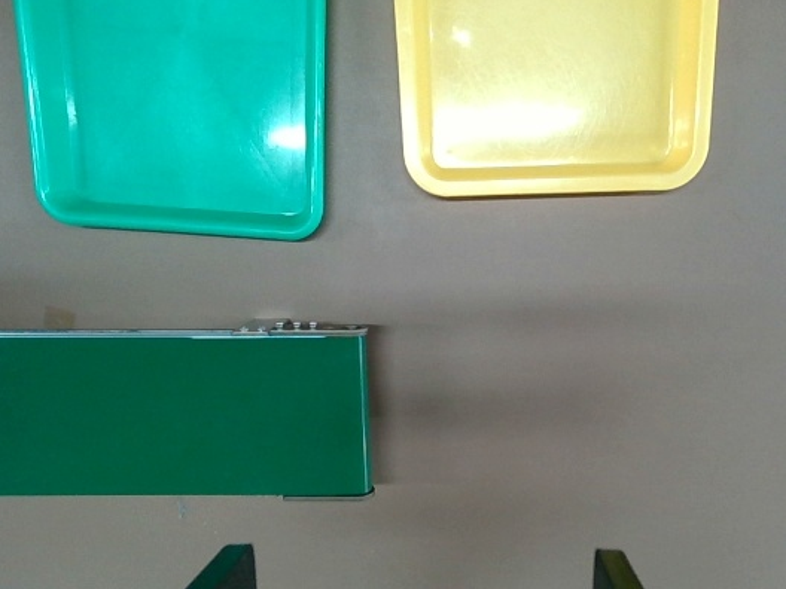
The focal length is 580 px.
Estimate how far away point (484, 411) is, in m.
0.581
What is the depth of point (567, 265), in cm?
54.6
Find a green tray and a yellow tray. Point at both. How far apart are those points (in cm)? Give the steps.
Green tray: pixel (174, 104), depth ≈ 50.9 cm
Yellow tray: pixel (539, 94), depth ≈ 50.9 cm
Offset in the image plane ≈ 32.5 cm
Depth offset = 50.9 − 50.9 = 0.0 cm
Straight-line distance = √(offset in the image plane² + depth offset²) = √(32.5² + 0.0²) = 32.5 cm
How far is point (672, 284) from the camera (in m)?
0.551
